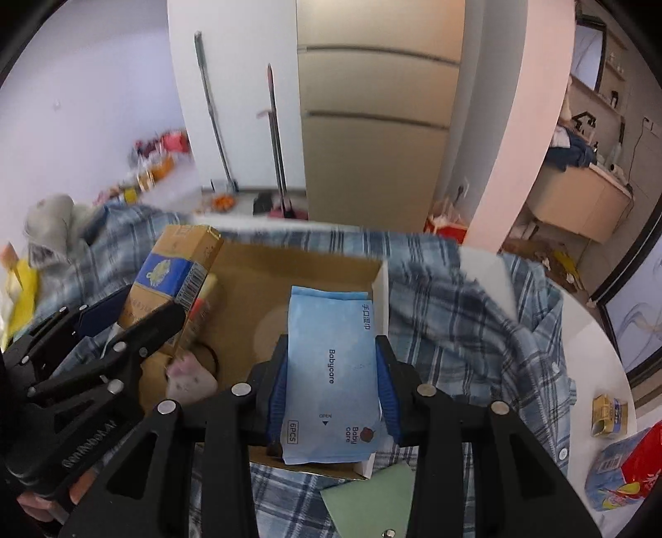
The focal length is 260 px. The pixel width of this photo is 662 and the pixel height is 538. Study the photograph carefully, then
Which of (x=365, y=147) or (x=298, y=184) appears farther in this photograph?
(x=298, y=184)

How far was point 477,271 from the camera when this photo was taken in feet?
0.934

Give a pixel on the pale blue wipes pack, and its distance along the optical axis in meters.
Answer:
[331, 372], 0.102 meters

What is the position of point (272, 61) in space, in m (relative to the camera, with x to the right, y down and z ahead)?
(-0.299, -1.113, 0.944)

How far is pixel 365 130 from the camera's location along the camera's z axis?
0.767 metres

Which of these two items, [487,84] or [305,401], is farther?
[487,84]

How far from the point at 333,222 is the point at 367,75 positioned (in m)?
0.653

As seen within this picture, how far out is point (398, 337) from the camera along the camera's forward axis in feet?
0.758

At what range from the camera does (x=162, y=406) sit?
60 mm

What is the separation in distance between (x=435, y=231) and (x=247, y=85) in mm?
1262

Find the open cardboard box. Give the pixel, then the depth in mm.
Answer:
(290, 264), 249 mm

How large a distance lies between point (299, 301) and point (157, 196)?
2326 mm

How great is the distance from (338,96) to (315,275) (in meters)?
0.733

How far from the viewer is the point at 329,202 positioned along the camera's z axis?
1042mm

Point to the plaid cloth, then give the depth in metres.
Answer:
(454,298), 0.236 metres

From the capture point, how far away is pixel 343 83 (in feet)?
2.128

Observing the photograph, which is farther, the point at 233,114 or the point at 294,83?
the point at 233,114

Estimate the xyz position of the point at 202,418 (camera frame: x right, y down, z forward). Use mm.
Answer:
(-40, 45, 64)

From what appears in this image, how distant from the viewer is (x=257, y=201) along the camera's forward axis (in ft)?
5.243

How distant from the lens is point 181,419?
0.197 ft
